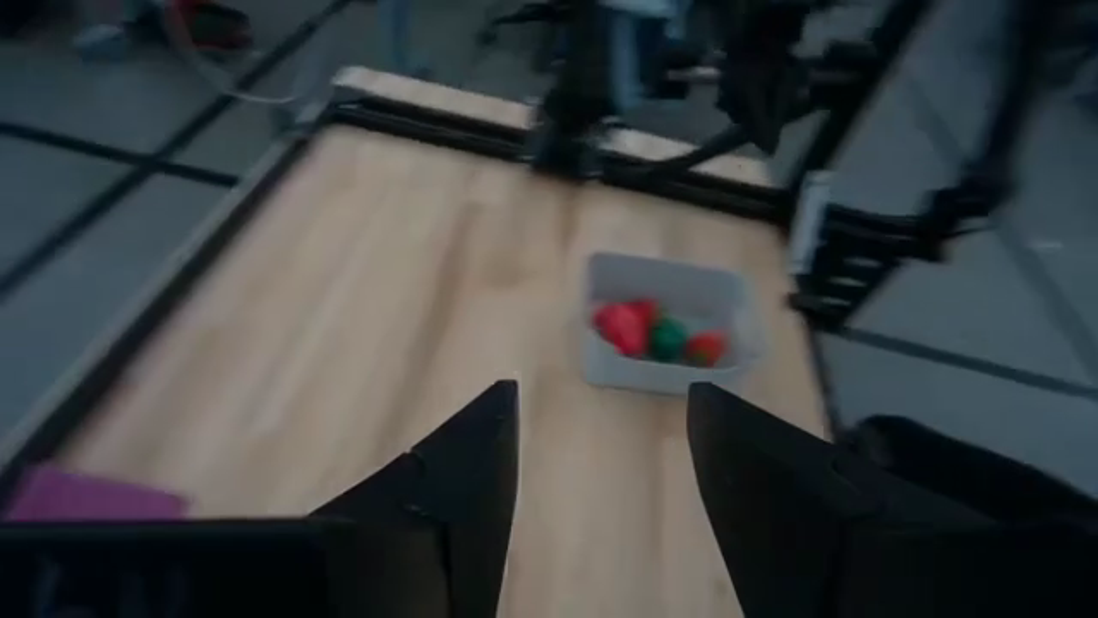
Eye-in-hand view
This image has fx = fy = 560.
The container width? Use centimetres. 20.3 centimetres
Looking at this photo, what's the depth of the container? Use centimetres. 67.7 centimetres
